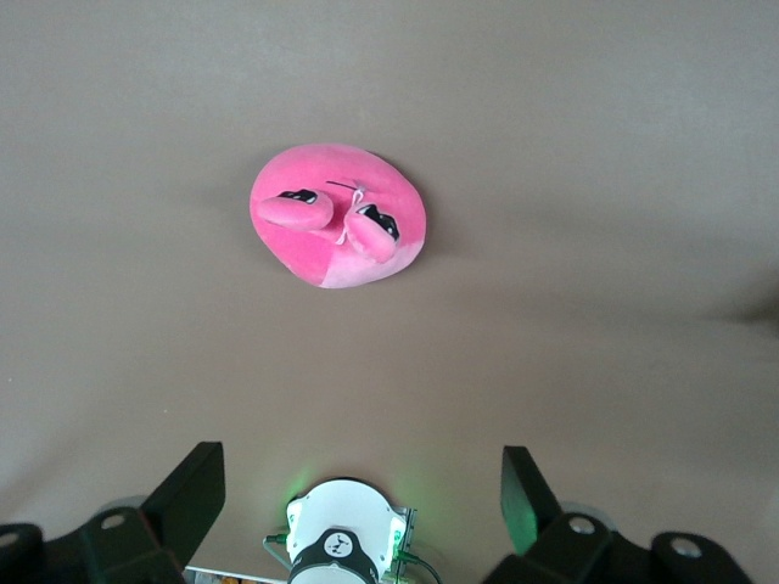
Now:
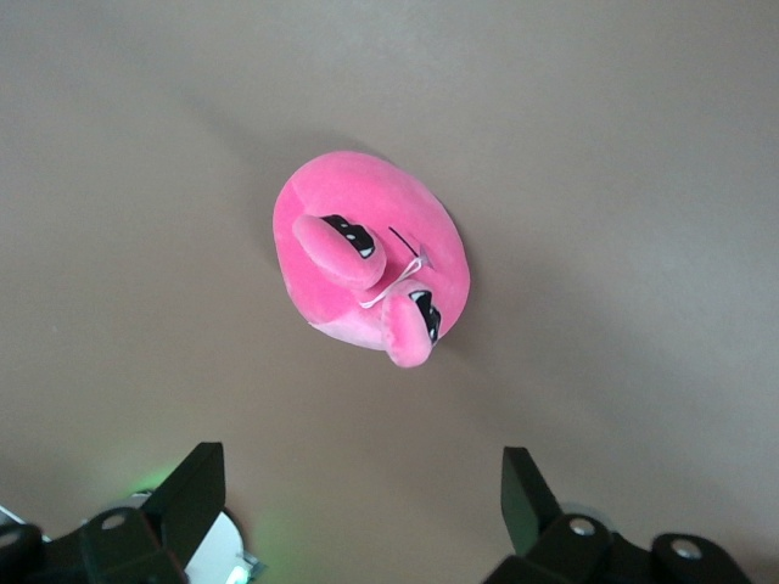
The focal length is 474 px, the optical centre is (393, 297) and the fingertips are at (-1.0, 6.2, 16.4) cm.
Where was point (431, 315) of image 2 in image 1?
[382, 219]
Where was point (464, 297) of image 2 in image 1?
[419, 205]
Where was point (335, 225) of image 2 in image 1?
[283, 196]
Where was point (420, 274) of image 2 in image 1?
[364, 198]
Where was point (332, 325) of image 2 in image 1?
[331, 273]
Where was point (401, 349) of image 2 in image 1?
[370, 249]
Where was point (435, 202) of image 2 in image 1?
[355, 150]
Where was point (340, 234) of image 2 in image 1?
[288, 198]
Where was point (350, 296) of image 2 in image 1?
[325, 240]
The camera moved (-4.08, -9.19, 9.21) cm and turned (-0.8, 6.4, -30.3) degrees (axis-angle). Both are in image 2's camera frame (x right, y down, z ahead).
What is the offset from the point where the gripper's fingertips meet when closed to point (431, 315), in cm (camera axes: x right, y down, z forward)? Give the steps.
Match in image 1: (382, 219)
Lens distortion: small
With the camera's turn undone = (382, 219) rotated by (0.8, -6.4, 30.3) degrees = (374, 204)
Parallax in y = 204 - 315 = -111 px
Pixels from centre = 204 - 297 = -93 px
Depth = (focal length * move down - pixels from centre * move ahead) / parallax = (474 * (-9.19) - (-93) * 9.21) / (-111) = (-4356.06 - (-856.53)) / (-111) = -3499.53 / (-111) = 31.5 cm
Right of the camera = (x - centre x) * depth / focal length = (431 - 393) * 31.5 / 474 = 2.5 cm
Down from the camera = (y - centre y) * depth / focal length = (315 - 297) * 31.5 / 474 = 1.2 cm
From the fingertips = (right, down, depth) - fingertips = (2.5, 1.2, 31.5) - (-1.0, 6.2, 16.4) = (3.5, -5.0, 15.1) cm
Between the fingers? no
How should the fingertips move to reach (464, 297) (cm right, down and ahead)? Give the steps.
Match in image 1: (419, 205)
Lens distortion: small
With the camera's turn undone = (419, 205) rotated by (0.8, -6.4, 30.3) degrees = (413, 211)
Parallax in y = 211 - 297 = -86 px
Pixels from centre = 211 - 297 = -86 px
Depth = (focal length * move down - pixels from centre * move ahead) / parallax = (474 * (-9.19) - (-86) * 9.21) / (-86) = (-4356.06 - (-792.06)) / (-86) = -3564 / (-86) = 41.4 cm
Right of the camera = (x - centre x) * depth / focal length = (464 - 393) * 41.4 / 474 = 6.2 cm
Down from the camera = (y - centre y) * depth / focal length = (297 - 297) * 41.4 / 474 = 0.0 cm
From the fingertips = (right, down, depth) - fingertips = (6.2, 0.0, 41.4) - (-1.0, 6.2, 16.4) = (7.2, -6.2, 25.0) cm
Between the fingers? no
